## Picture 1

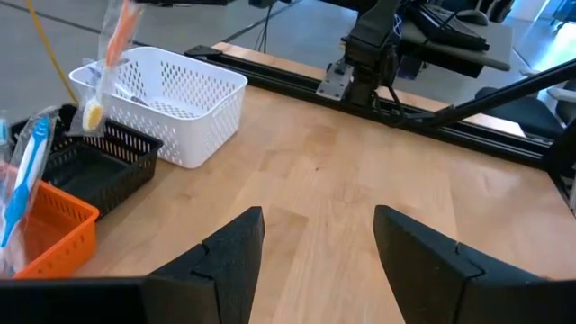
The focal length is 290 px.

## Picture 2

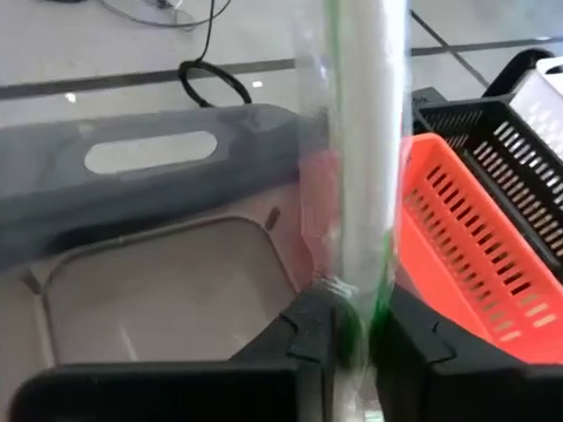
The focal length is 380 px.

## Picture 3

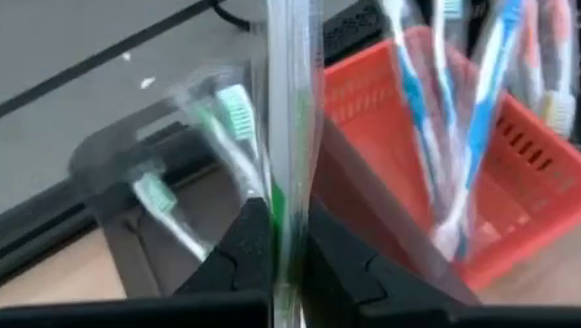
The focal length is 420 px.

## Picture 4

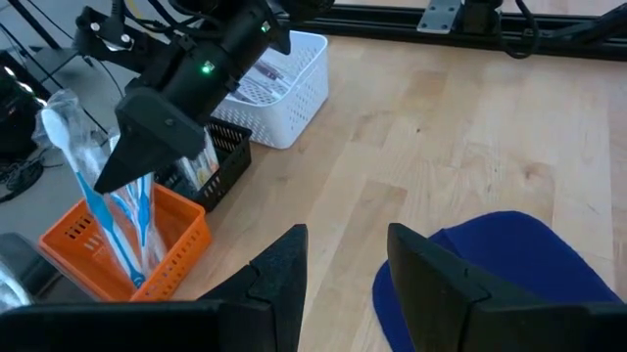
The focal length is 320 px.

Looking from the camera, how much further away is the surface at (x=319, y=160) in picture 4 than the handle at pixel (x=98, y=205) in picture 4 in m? 0.090
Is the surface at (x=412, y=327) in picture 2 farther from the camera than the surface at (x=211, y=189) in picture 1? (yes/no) no
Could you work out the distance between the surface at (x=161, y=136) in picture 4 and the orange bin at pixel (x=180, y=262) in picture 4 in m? 0.162
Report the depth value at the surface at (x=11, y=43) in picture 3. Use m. 1.595
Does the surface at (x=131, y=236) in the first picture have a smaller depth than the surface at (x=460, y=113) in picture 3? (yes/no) no
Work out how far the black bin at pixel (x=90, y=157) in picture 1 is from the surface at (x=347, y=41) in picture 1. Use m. 0.432
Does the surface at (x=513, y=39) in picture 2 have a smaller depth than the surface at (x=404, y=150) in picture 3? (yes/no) no
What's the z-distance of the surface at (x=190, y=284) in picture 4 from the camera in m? 0.332
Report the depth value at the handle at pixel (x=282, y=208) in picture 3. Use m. 0.092
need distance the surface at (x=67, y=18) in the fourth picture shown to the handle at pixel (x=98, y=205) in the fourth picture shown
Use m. 3.816
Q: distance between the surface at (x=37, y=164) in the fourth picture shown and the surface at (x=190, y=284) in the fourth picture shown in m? 2.150
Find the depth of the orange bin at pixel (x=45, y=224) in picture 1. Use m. 0.287
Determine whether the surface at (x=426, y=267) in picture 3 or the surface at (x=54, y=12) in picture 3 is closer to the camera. surface at (x=426, y=267) in picture 3
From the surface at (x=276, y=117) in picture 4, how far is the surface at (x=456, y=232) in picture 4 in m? 0.230
